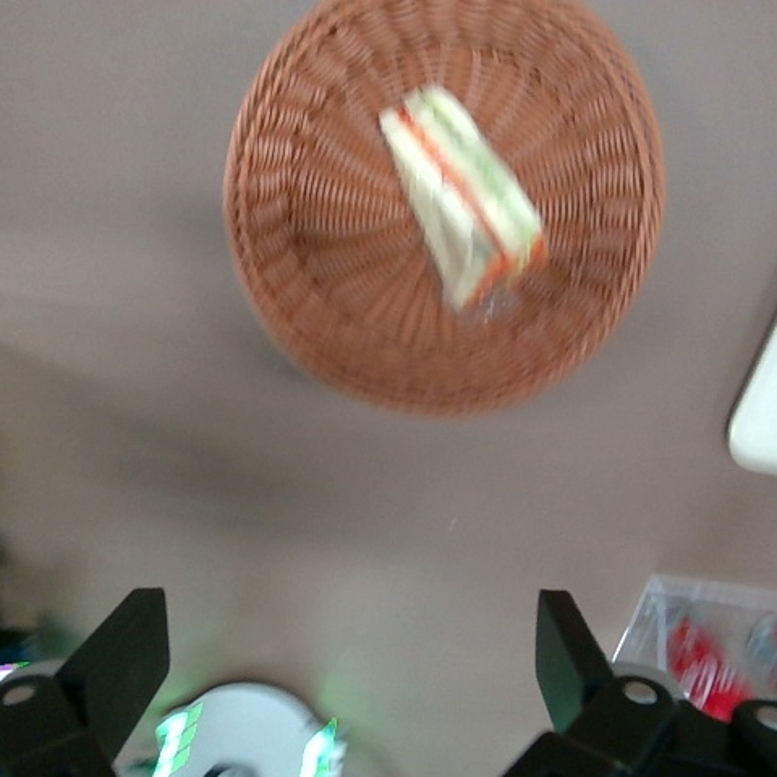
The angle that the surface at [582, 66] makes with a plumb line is 33°.
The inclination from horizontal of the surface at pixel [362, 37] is 54°.
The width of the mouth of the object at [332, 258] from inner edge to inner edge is 0.28 metres.
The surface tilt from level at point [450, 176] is 50°.
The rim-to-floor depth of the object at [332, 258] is 0.04 metres.
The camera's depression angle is 66°.
